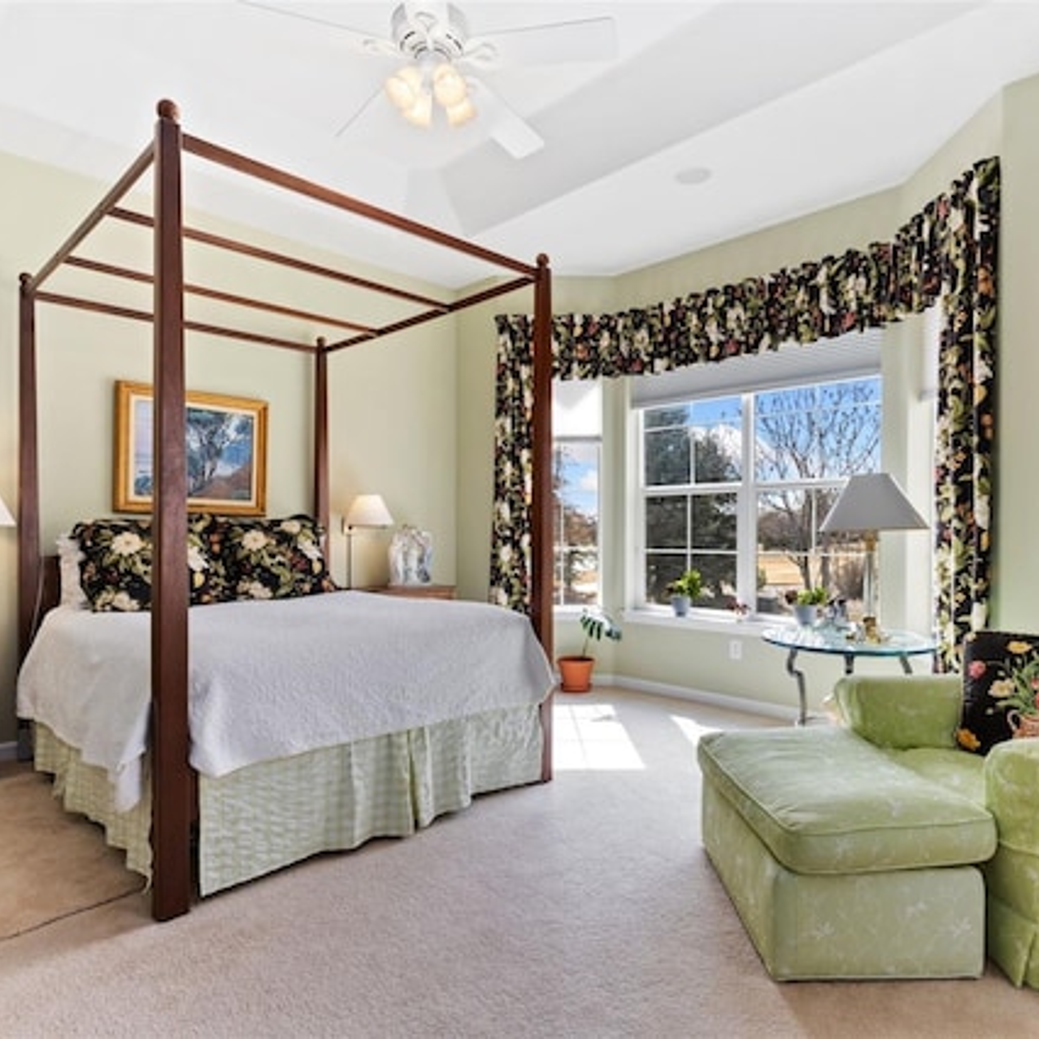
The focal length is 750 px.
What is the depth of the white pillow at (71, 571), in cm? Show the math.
Edge pixels: (68, 533), (71, 609)
Real size ≈ 35.8 cm
Size in the image = √((71 - 68)² + (609 - 533)²) = 76 px
Distance = focal length · real size / size in the image = 750 · 35.8 / 76 = 353.3 cm
